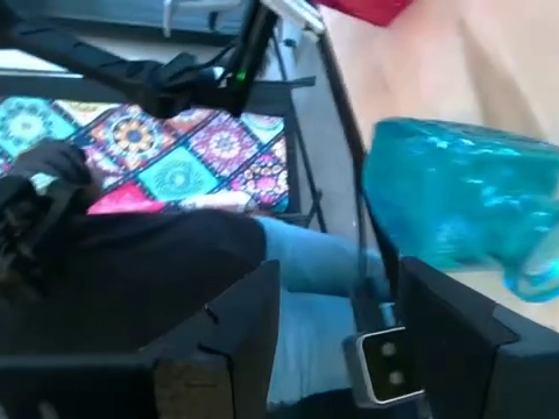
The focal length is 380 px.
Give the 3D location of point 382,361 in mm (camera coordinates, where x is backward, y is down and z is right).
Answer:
(-243, 100, 68)

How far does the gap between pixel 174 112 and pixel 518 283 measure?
554 mm

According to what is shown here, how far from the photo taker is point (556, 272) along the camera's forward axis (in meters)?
0.144

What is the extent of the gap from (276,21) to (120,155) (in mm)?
1597

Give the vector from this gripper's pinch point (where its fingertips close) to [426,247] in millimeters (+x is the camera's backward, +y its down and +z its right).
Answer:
(-65, -1, 52)

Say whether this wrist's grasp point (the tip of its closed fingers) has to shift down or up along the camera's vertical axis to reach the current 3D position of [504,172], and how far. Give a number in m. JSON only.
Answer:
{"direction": "up", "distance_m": 0.035}

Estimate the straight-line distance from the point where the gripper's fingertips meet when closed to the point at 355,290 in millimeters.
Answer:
180

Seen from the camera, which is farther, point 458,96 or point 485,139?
point 458,96

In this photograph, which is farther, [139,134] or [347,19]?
[139,134]

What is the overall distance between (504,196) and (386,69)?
171mm

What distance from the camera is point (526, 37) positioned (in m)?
0.185

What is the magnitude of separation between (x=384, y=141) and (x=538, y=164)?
3.08 inches

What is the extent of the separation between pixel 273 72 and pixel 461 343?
102.02 inches

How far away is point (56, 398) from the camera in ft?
0.121

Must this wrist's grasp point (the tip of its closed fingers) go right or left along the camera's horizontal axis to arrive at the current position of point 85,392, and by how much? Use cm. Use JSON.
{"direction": "left", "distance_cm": 3.6}

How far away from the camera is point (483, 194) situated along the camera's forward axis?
0.162 metres

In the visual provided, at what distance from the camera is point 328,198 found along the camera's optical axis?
1993 mm

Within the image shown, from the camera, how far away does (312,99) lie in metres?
2.139

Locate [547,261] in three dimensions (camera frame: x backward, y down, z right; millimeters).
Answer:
(-143, 21, 108)

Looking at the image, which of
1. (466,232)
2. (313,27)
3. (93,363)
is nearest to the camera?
(93,363)

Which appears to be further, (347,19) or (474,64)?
(347,19)

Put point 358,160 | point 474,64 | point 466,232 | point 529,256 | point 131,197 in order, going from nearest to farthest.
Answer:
point 529,256 → point 466,232 → point 474,64 → point 358,160 → point 131,197

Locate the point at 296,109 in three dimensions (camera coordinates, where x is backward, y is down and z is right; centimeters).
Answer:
(-232.8, -61.4, 10.9)

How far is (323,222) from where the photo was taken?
207.2cm

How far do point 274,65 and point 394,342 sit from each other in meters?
2.526

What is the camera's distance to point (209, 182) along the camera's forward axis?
6.606ft

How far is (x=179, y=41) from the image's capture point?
2.299 metres
